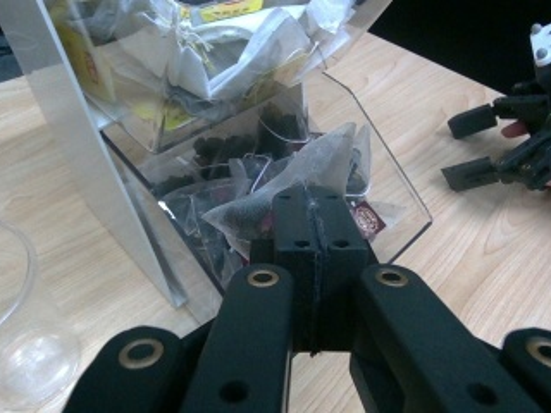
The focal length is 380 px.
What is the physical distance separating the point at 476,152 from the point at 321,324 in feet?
1.153

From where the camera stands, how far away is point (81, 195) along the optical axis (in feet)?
0.974

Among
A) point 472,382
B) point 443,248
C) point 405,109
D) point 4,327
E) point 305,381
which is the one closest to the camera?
point 472,382

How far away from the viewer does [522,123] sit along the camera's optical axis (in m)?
0.347

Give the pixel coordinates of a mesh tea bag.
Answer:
[317,164]

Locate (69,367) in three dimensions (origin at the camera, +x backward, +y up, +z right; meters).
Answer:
(-0.210, -0.092, -0.118)

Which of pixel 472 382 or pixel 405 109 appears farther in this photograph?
pixel 405 109

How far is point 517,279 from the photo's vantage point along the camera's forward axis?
0.276m

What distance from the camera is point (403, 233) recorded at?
0.227m

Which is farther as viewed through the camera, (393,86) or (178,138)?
(393,86)

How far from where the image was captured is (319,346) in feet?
0.283

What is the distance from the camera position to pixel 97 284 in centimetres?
25.4

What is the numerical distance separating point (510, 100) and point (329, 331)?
35.1 cm

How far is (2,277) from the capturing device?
0.200 m

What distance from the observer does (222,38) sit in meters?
0.132

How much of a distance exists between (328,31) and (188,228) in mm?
110

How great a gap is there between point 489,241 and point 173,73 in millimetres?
274

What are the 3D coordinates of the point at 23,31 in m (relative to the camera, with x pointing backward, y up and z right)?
(-0.168, 0.080, -0.115)
